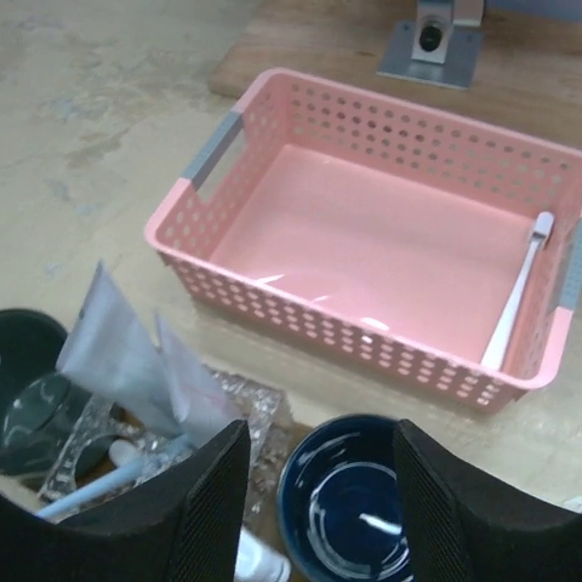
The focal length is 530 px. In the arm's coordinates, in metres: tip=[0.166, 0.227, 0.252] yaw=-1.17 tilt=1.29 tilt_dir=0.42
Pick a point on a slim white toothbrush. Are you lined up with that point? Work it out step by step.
Slim white toothbrush: pixel (494, 348)
Where the gripper would land if lowered straight down: (341, 531)
Offset right in the picture ~ 0.121 m
Offset up in the picture ~ 0.136 m
Picture right, in the arm's axes = (cos(yaw), sin(yaw)) = (cos(-1.17), sin(-1.17)) = (0.390, -0.921)
Picture up, in the arm's axes = (-sin(yaw), cos(yaw)) = (0.921, 0.390)
Move = offset right * picture right + offset up * picture up = 0.121 * (0.390, -0.921) + 0.136 * (0.921, 0.390) = (0.172, -0.058) m
New position = tip + move = (0.166, 0.227) + (0.172, -0.058) = (0.338, 0.169) m
Length of the move = sqrt(0.172**2 + (-0.058)**2) = 0.182 m
Lined up (within 0.02 m)? 0.182 >= 0.02, so no
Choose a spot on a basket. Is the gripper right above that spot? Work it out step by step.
Basket: pixel (341, 224)
Where the gripper would land if lowered straight down: (341, 531)
Offset right in the picture ~ 0.004 m
Offset up in the picture ~ 0.262 m
Picture right, in the arm's axes = (cos(yaw), sin(yaw)) = (cos(-1.17), sin(-1.17)) = (0.390, -0.921)
Picture up, in the arm's axes = (-sin(yaw), cos(yaw)) = (0.921, 0.390)
Move = offset right * picture right + offset up * picture up = 0.004 * (0.390, -0.921) + 0.262 * (0.921, 0.390) = (0.243, 0.098) m
New position = tip + move = (0.166, 0.227) + (0.243, 0.098) = (0.409, 0.325) m
Length of the move = sqrt(0.243**2 + 0.098**2) = 0.262 m
Lined up (within 0.02 m)? 0.262 >= 0.02, so no
